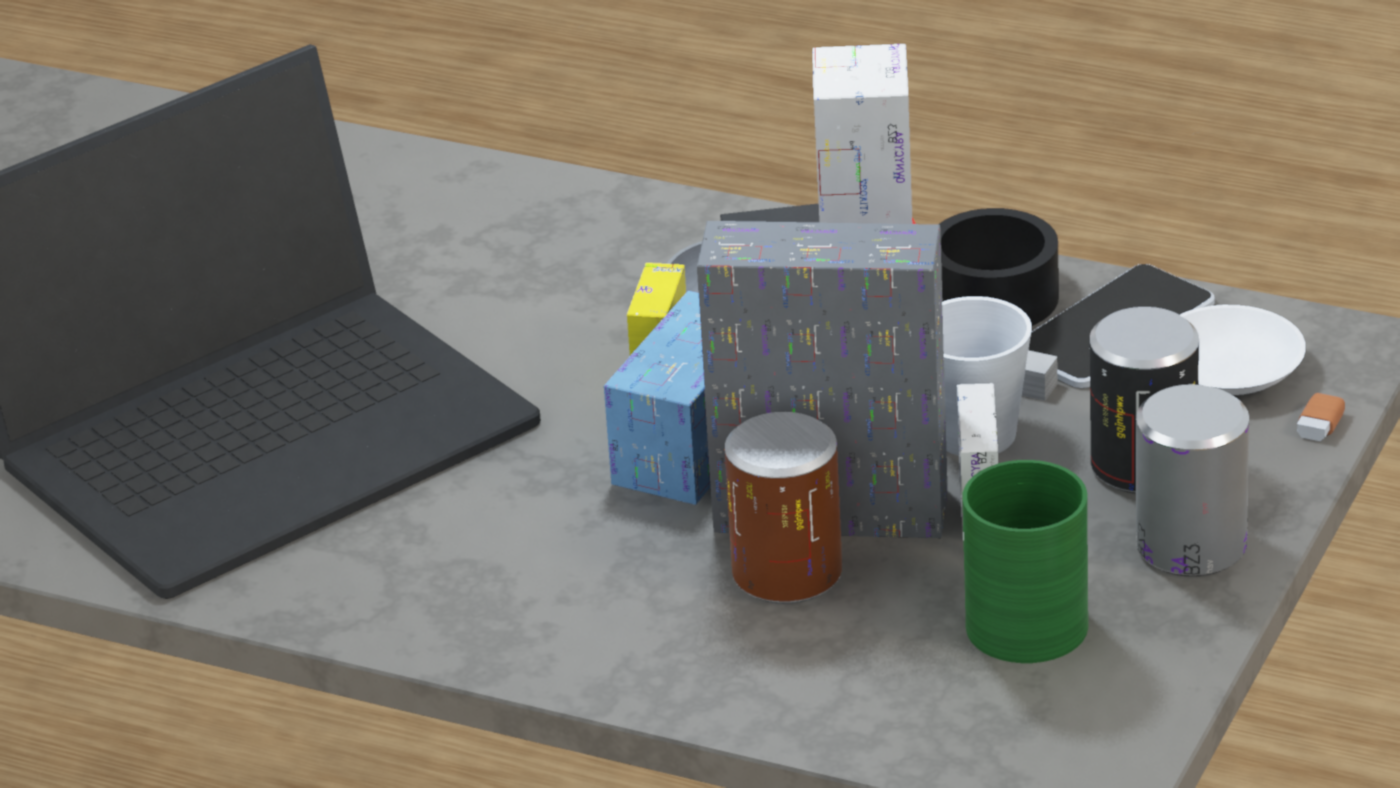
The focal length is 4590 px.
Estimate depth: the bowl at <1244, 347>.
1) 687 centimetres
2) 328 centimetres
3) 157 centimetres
2
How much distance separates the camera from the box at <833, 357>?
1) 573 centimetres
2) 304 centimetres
2
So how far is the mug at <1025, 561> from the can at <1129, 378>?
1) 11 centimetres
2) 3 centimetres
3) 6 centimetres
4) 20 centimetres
4
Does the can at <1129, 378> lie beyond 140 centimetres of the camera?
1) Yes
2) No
1
